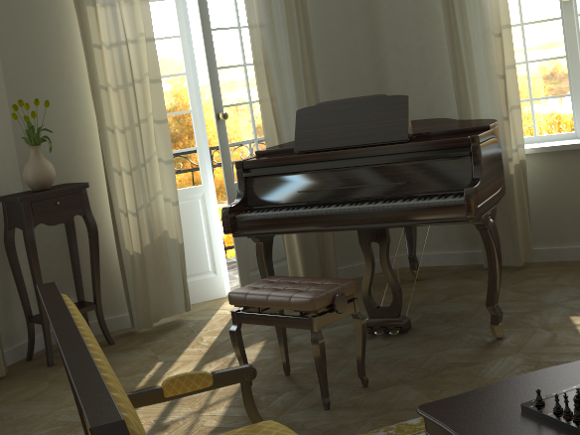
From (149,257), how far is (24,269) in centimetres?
86

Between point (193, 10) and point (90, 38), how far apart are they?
311 inches

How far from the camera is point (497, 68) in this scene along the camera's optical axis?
6248 mm

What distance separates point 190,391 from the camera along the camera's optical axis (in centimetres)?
275

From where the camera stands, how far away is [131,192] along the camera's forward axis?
6129 millimetres

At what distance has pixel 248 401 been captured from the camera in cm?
282

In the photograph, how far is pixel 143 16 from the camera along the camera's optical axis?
20.0ft

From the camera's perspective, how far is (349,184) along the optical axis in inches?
199

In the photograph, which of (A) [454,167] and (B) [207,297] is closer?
(A) [454,167]

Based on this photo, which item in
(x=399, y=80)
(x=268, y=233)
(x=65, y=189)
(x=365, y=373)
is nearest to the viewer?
(x=365, y=373)

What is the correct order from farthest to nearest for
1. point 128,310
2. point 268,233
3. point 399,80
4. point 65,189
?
point 399,80
point 128,310
point 65,189
point 268,233

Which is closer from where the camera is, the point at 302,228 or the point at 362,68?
the point at 302,228

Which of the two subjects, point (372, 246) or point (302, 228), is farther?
point (372, 246)

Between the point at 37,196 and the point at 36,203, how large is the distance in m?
0.05

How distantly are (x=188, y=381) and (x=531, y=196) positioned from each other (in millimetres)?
4422

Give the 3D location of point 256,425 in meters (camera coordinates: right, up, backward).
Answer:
(-0.10, -0.62, -2.67)

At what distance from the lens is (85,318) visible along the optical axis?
6.17 meters

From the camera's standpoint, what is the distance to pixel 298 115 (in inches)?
208

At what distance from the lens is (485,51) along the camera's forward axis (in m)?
6.28

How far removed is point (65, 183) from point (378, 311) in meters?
2.41

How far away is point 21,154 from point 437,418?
4.20 metres

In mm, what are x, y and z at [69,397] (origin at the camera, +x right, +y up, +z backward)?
(-1250, -1016, -5033)

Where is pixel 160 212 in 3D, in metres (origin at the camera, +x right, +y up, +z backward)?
(-0.94, 0.04, -6.37)
